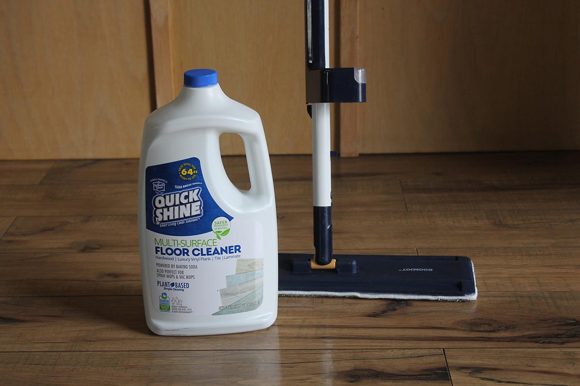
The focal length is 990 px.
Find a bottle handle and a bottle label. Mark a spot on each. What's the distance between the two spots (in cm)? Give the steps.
Bottle handle: pixel (257, 164), depth ≈ 111.4 cm
Bottle label: pixel (198, 246), depth ≈ 110.5 cm
Difference in the image plane ≈ 11.4 cm
Depth difference = 111.4 - 110.5 = 0.9 cm
Distance = √(difference in the image plane² + depth difference²) = √(11.4² + 0.9²) = 11.4 cm
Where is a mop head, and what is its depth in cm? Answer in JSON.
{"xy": [384, 278], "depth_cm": 122.5}
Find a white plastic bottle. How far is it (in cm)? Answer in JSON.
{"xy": [206, 217], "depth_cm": 109.8}
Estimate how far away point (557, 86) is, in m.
1.720
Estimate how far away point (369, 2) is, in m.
1.658
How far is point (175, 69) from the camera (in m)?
1.703
